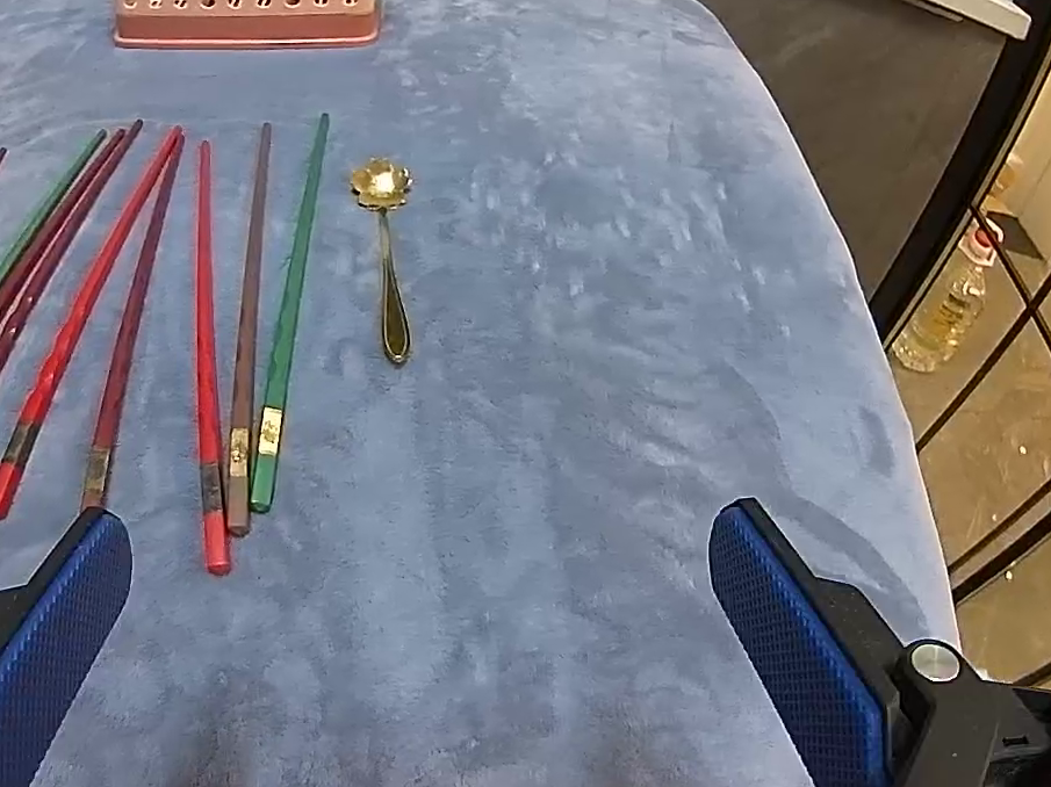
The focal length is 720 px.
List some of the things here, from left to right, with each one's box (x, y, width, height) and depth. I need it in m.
- red chopstick: [81, 149, 101, 359]; 0.232 m
- red chopstick: [195, 140, 36, 436]; 0.214 m
- brown chopstick: [224, 122, 48, 414]; 0.259 m
- green chopstick: [251, 113, 79, 400]; 0.247 m
- gold spoon: [351, 158, 61, 208]; 0.345 m

